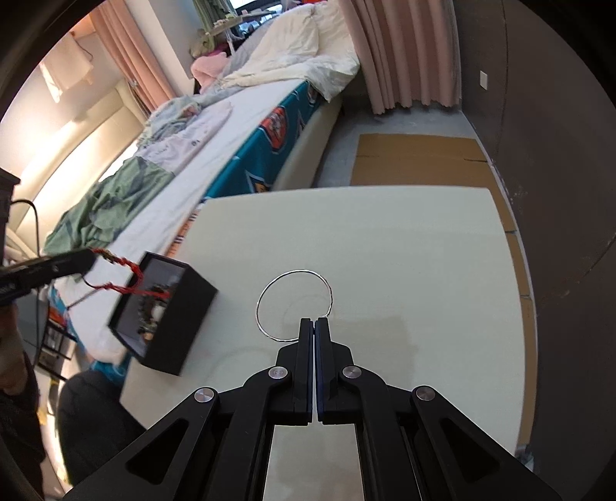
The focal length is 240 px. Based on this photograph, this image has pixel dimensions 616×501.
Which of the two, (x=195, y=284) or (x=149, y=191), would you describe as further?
(x=149, y=191)

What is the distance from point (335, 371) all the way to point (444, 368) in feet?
0.43

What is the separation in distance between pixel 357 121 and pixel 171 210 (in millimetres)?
1340

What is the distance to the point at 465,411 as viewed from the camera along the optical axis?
5.15 inches

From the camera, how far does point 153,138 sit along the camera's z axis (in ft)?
2.46

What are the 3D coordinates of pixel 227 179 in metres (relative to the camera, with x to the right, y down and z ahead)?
(-0.174, -0.179, 0.450)

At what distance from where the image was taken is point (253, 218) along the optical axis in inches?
12.64

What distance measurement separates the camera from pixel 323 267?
0.806 feet

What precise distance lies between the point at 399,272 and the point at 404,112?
154.7 cm

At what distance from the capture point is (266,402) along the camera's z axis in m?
0.06

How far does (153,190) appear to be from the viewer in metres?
0.49

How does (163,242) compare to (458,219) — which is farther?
(163,242)

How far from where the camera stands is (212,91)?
101.2 centimetres

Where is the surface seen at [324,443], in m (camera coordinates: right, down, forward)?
(0.011, 0.144, 0.152)

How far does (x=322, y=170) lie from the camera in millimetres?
1099

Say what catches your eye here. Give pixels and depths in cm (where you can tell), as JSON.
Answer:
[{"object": "silver hoop", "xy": [295, 305]}, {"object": "table", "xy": [424, 270], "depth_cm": 20.9}]

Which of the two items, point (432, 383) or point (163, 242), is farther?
point (163, 242)

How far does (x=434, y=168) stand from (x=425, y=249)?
0.92m
